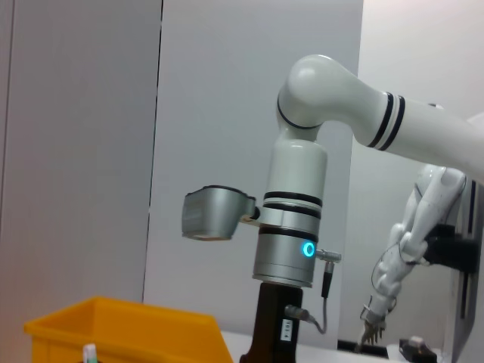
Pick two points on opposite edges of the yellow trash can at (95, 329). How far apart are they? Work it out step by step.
True size ≈ 22.9 cm
Endpoints: (24, 329), (219, 329)
Size in the image = 219 - 24 = 195 px
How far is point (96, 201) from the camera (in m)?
0.763
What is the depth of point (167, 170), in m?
0.951
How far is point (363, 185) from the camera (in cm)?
262.7
